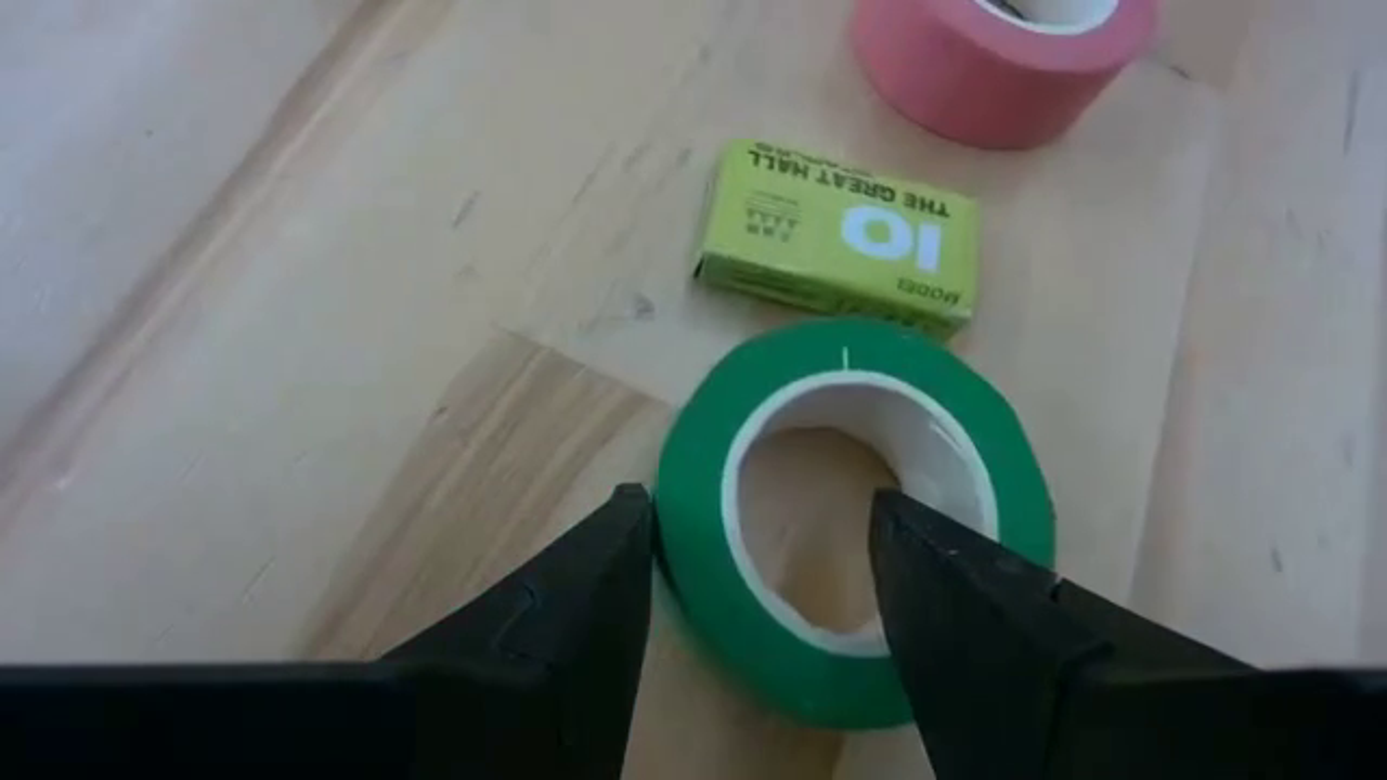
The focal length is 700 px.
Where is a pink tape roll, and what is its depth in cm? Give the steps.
Pixel: (989, 68)
Opposite edges: (870, 74), (1115, 74)
Apparent span = 1115 - 870 = 245 px
Real span ~ 5.2 cm
Depth = focal length * real span / apparent span = 700 * 5.2 / 245 = 14.9 cm
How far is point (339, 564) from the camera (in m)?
0.116
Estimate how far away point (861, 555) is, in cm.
12.5
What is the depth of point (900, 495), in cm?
10.4
